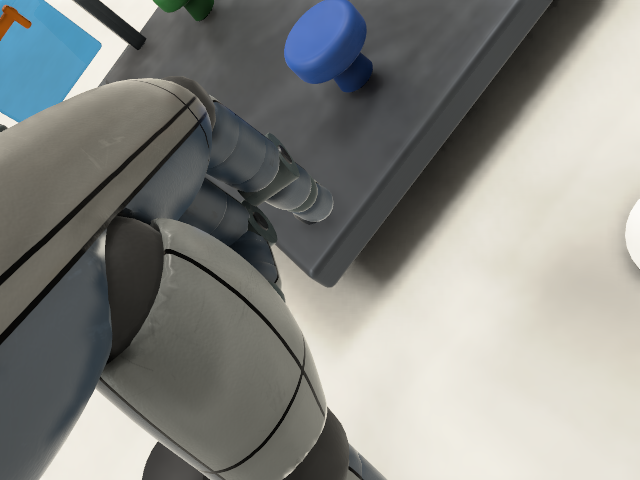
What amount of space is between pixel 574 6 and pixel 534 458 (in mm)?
204

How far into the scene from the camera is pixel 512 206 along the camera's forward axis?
25.0 centimetres

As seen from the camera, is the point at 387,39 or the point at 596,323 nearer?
the point at 596,323

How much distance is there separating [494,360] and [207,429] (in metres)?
0.17

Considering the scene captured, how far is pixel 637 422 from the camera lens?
190mm

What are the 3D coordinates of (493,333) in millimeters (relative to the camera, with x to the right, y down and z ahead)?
(69, 37, 232)

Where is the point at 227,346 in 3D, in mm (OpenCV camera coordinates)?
(-13, 15, 84)

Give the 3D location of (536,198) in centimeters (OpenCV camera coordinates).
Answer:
(9.1, -1.7, 24.5)

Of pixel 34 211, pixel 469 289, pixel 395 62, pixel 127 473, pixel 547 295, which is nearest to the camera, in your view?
pixel 34 211

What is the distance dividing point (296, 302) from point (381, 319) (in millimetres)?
54

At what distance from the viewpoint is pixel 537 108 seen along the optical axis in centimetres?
26.3

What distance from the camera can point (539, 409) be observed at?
0.21 metres

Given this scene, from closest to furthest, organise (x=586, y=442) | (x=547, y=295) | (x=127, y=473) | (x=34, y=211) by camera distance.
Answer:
(x=34, y=211) → (x=586, y=442) → (x=547, y=295) → (x=127, y=473)

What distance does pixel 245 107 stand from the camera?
1.106 feet

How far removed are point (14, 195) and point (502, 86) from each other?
0.25 m

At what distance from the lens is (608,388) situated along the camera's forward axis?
0.20 metres

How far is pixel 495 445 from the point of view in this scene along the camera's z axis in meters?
0.21

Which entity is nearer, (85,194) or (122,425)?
(85,194)

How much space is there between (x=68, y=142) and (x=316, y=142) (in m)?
0.21

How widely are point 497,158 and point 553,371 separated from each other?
0.328 ft

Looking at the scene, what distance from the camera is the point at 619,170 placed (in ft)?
0.75

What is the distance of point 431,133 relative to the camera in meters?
0.25
